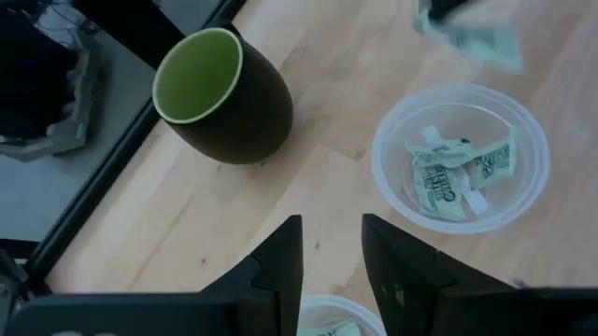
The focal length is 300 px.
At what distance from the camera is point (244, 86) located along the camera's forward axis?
22.0cm

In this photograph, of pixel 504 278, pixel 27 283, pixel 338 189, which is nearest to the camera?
pixel 504 278

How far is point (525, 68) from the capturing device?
253 mm

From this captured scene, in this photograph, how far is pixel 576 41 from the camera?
0.812ft

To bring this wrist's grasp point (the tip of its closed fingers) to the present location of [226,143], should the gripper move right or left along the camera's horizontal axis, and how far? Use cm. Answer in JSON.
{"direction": "left", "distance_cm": 7.1}

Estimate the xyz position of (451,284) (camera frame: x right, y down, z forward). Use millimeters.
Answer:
(30, 22, 59)

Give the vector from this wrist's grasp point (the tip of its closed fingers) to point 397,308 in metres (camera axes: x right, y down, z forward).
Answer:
(0.014, 0.016, -0.033)

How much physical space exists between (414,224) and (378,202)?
0.110 ft

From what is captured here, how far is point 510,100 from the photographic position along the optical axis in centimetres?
19.9

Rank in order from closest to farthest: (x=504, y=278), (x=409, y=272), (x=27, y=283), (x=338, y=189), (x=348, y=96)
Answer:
1. (x=409, y=272)
2. (x=504, y=278)
3. (x=338, y=189)
4. (x=348, y=96)
5. (x=27, y=283)

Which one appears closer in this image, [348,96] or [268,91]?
[268,91]

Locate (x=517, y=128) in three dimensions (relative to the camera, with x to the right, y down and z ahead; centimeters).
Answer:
(14.1, -2.8, 19.6)

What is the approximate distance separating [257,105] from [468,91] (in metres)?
0.153

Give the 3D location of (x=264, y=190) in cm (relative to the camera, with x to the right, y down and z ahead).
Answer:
(-3.6, 1.9, 29.8)

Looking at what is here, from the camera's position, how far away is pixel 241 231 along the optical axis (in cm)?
29.2

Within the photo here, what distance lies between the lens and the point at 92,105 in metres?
1.950

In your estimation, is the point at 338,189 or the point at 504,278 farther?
the point at 338,189

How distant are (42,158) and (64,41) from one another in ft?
2.664

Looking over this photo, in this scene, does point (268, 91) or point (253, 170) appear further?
point (253, 170)

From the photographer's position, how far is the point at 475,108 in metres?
0.218

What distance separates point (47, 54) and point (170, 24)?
89.6cm

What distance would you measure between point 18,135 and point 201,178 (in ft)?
6.912

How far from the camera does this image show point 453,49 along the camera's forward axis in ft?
0.922

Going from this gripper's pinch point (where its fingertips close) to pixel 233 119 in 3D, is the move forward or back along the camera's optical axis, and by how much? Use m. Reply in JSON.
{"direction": "forward", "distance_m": 0.116}

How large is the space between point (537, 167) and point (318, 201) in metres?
0.162

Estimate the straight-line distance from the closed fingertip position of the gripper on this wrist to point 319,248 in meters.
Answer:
0.159

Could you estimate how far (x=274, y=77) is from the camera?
0.251 m
